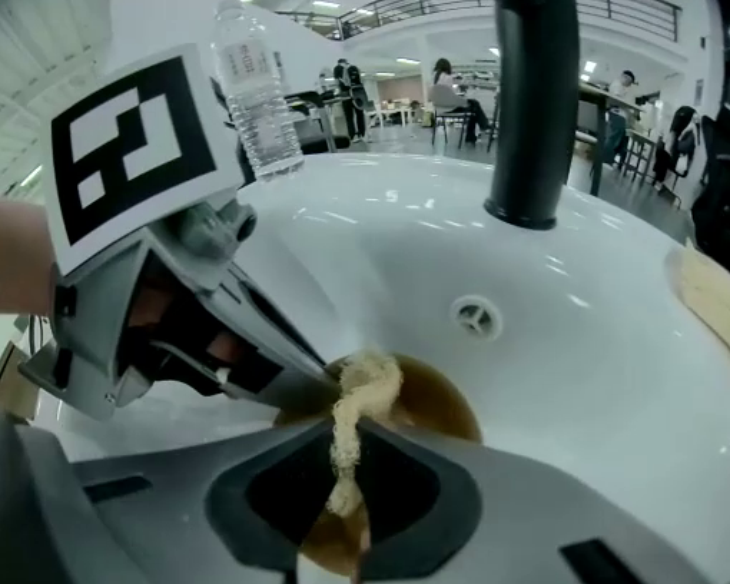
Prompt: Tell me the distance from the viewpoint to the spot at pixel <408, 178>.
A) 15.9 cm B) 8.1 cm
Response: A)

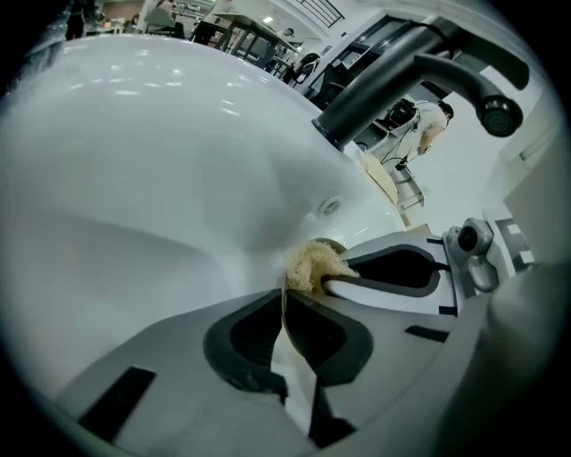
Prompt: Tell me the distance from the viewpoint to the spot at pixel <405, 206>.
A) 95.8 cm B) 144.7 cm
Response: B)

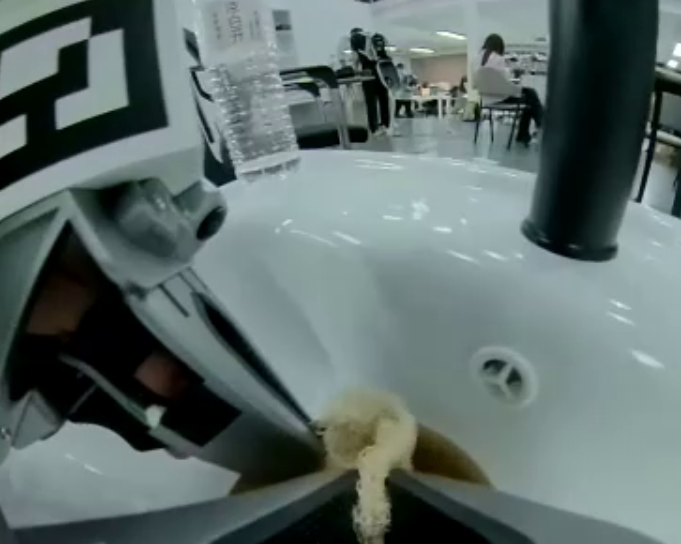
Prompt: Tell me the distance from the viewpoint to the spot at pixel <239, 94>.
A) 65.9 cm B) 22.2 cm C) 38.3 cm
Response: B)

